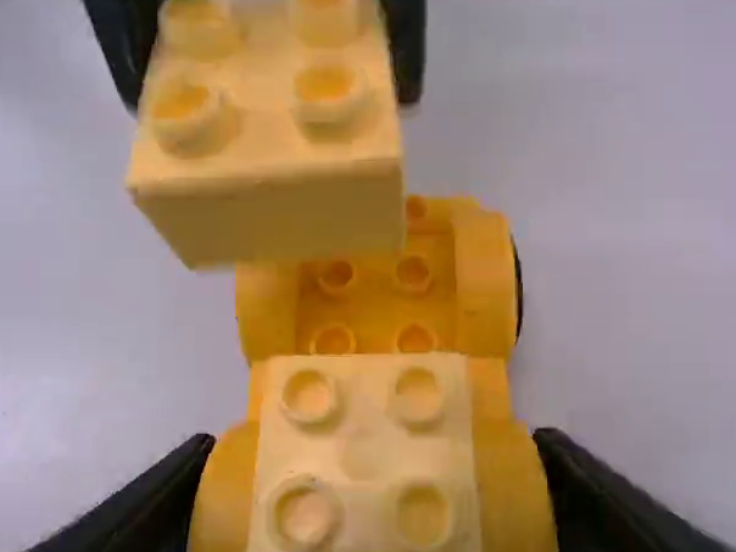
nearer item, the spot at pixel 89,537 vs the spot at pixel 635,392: The spot at pixel 89,537.
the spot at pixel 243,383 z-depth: 12.4 cm.
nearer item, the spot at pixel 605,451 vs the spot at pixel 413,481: The spot at pixel 413,481.
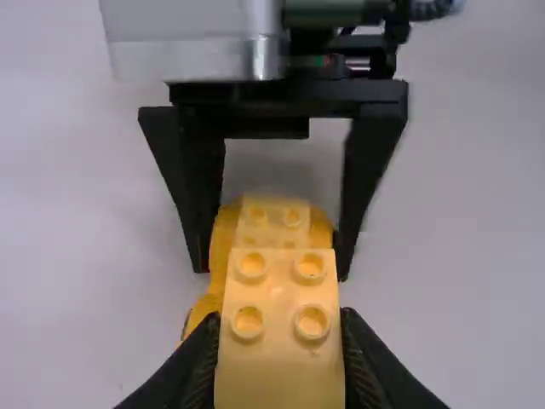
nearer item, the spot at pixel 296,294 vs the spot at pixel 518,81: The spot at pixel 296,294.
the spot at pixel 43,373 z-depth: 14.3 cm.
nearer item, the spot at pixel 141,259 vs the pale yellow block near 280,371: The pale yellow block near 280,371.
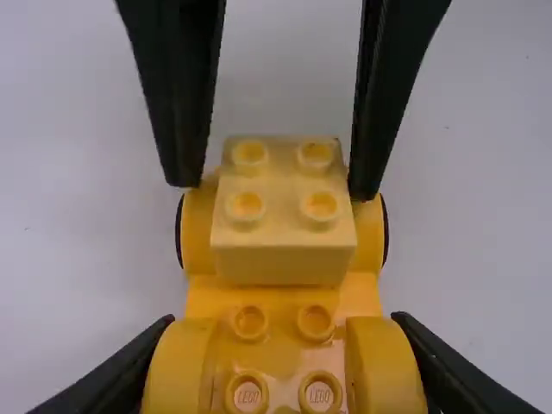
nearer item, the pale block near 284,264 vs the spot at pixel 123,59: The pale block near 284,264.
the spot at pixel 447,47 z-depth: 19.7 cm.
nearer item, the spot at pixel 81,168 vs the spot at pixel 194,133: The spot at pixel 194,133.
